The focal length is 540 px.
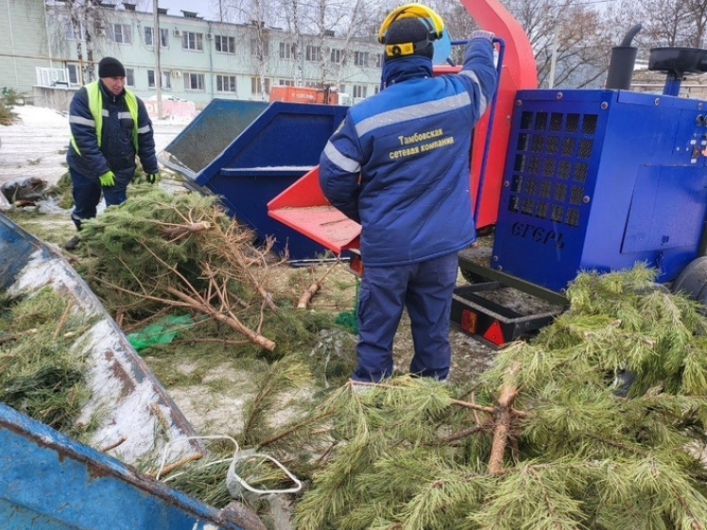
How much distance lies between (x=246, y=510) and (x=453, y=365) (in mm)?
2671

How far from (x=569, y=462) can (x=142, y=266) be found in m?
3.48

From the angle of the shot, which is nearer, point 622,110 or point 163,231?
point 622,110

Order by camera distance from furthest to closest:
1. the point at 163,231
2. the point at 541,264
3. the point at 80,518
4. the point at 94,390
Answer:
the point at 163,231 → the point at 541,264 → the point at 94,390 → the point at 80,518

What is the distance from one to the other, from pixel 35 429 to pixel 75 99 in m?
5.10

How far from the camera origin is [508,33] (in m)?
3.34

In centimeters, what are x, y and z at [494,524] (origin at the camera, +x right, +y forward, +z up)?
(30, 115, -56)

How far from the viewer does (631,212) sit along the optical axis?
3289mm

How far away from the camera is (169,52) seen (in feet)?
137

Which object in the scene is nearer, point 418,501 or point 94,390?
point 418,501

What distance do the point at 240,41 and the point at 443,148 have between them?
37458 mm

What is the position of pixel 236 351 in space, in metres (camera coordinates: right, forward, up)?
(-0.84, 3.87, -0.63)

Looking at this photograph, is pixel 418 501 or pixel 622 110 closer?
pixel 418 501

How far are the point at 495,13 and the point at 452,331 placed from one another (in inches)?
94.9

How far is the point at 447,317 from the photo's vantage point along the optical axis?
314 cm

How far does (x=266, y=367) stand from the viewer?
12.1 feet

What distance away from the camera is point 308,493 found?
5.25 ft

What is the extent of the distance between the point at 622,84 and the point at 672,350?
99.9 inches

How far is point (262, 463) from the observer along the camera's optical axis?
1.85 m

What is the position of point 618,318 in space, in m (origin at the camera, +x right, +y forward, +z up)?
(1.02, 2.05, -0.21)

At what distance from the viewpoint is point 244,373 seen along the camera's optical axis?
3666 millimetres

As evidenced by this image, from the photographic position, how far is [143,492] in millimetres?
1210

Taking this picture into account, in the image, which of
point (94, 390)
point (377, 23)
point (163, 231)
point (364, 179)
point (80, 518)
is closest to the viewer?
point (80, 518)
